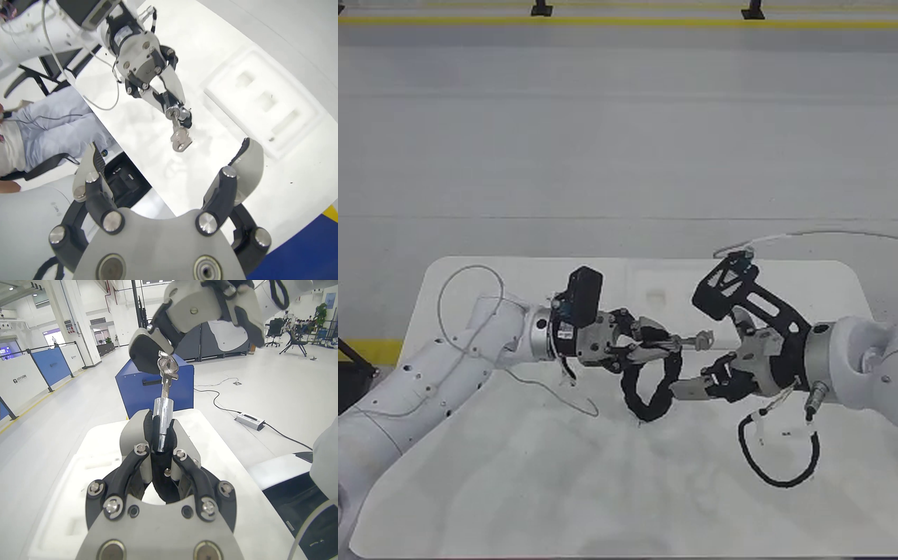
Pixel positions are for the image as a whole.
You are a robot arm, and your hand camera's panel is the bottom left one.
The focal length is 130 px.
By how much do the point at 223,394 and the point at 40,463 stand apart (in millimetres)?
2651

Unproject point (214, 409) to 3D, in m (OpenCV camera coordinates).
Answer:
(0.745, -0.186, 1.788)

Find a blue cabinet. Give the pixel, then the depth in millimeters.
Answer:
(147, 386), 671 millimeters

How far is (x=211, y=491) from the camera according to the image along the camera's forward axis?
66 millimetres

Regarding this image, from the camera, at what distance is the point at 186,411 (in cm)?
68.6

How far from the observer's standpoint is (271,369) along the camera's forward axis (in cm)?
271.9

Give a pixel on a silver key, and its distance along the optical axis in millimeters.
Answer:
(167, 370), 126 millimeters

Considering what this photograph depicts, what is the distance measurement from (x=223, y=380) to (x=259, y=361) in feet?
5.852

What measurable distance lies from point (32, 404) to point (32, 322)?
3.779m

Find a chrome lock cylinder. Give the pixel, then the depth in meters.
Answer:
(164, 412), 0.114 meters

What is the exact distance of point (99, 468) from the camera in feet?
1.350

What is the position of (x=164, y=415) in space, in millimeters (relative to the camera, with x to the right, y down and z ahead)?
(3, -6, 114)

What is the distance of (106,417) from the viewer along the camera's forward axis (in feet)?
6.372

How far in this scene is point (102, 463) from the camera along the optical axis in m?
0.427

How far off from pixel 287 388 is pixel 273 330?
3.901 metres

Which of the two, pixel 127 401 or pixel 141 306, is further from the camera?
pixel 141 306

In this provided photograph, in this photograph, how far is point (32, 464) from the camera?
131.7 cm

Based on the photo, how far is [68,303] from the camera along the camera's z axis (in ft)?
12.861

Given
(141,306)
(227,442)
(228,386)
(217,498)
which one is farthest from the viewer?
(228,386)

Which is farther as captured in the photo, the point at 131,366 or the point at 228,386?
the point at 228,386
